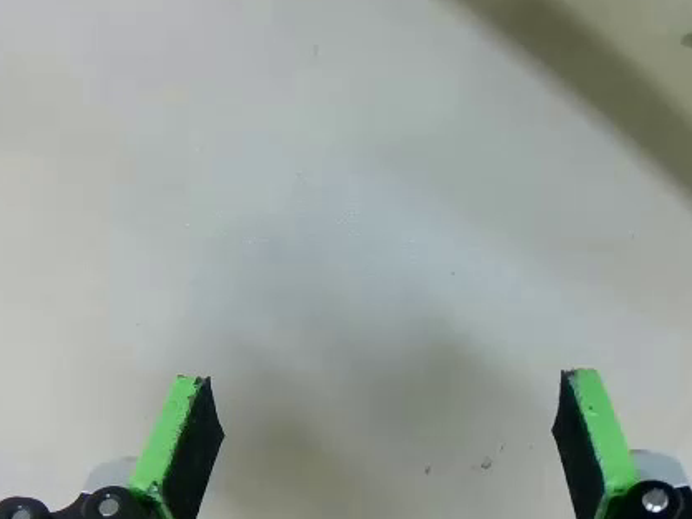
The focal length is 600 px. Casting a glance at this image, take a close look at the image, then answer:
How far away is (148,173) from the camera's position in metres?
0.240

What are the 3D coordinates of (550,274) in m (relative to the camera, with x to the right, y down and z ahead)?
(0.089, 0.007, 0.251)

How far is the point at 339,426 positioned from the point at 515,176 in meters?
0.130

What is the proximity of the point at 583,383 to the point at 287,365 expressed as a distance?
0.140 meters

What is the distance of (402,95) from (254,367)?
13.0 cm

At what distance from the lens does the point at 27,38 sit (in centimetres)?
23.6

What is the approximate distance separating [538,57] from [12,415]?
0.288 m

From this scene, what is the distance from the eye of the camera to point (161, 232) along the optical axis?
24.0 cm

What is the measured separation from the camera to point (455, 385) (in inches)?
9.73

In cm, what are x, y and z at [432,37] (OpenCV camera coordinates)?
(3.8, -9.8, 25.0)

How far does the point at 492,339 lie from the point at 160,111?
171mm

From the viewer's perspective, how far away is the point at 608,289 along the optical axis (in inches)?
9.98

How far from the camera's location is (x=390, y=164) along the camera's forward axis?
0.247 m

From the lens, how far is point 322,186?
0.245 m

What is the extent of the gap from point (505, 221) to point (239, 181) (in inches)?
4.46

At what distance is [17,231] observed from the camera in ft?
0.771

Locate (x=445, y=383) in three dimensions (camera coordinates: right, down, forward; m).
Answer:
(0.041, 0.053, 0.247)

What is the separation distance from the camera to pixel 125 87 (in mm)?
240
